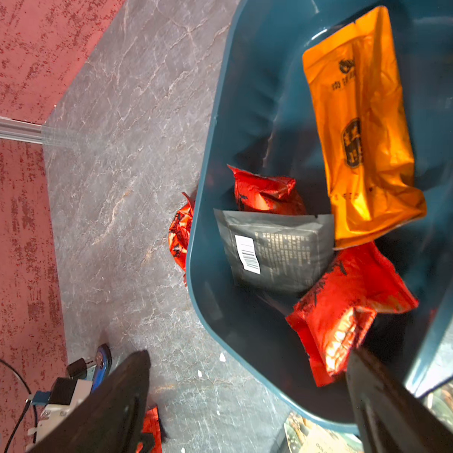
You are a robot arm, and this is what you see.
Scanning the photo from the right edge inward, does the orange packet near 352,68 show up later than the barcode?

no

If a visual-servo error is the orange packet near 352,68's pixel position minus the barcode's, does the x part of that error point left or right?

right

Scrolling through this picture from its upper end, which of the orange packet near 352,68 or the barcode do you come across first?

the orange packet

